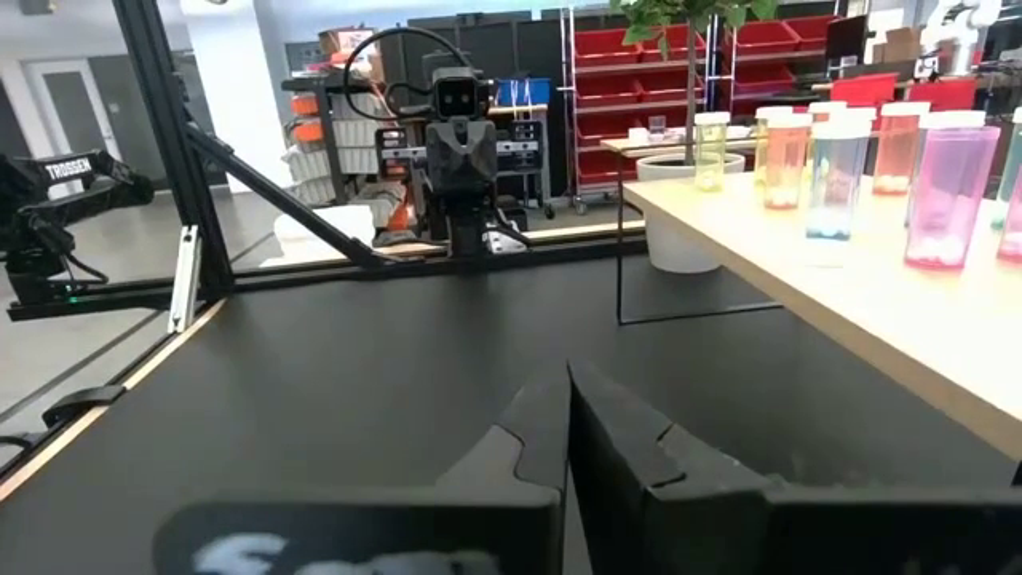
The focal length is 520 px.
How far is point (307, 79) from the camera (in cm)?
247.2
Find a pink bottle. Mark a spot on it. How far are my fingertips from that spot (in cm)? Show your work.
Where the fingertips would meet: pixel (563, 379), depth ≈ 10.9 cm
Pink bottle: pixel (960, 146), depth ≈ 21.5 cm
Forward = object depth − fingertip depth = 21.5 − 10.9 = 10.6 cm
Right of the fingertips ≈ 17.7 cm
Down from the fingertips ≈ -7.9 cm
Total distance = √(forward² + right² + down²) = √(10.6² + 17.7² + (-7.9)²) = 22.1 cm
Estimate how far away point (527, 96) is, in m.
4.11
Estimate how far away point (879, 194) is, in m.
0.38
